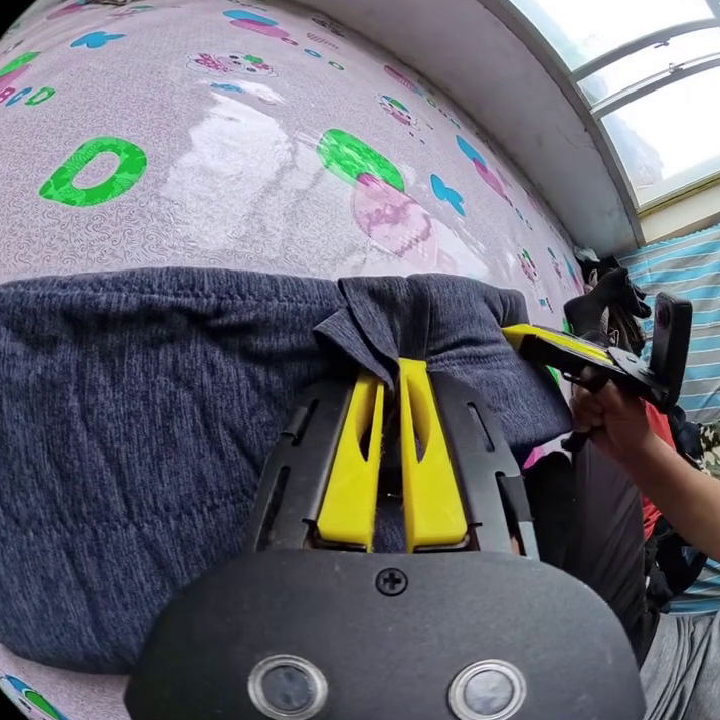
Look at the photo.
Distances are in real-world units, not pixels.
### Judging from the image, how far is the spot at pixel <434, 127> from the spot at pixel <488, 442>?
0.795 m

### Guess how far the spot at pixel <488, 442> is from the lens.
0.081 m

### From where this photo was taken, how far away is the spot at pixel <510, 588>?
0.040 m

